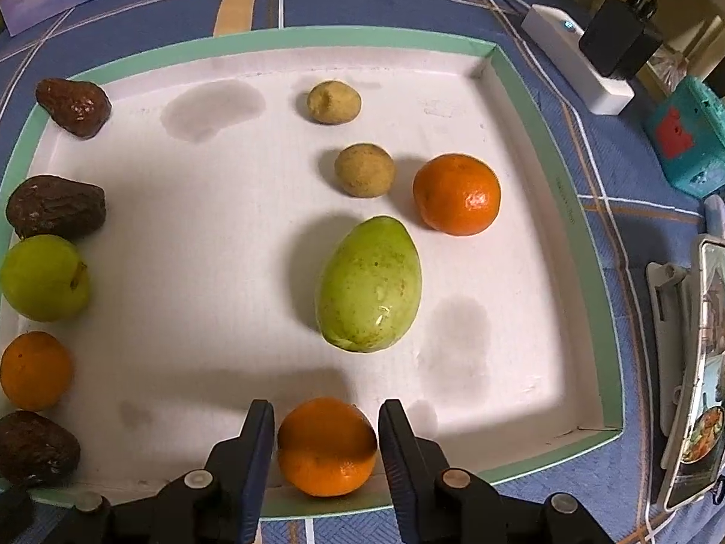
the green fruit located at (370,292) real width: 3 centimeters
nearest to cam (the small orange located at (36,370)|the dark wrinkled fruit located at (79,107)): the small orange
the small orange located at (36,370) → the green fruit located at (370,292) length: 14 centimeters
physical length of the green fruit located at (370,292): 5 centimeters
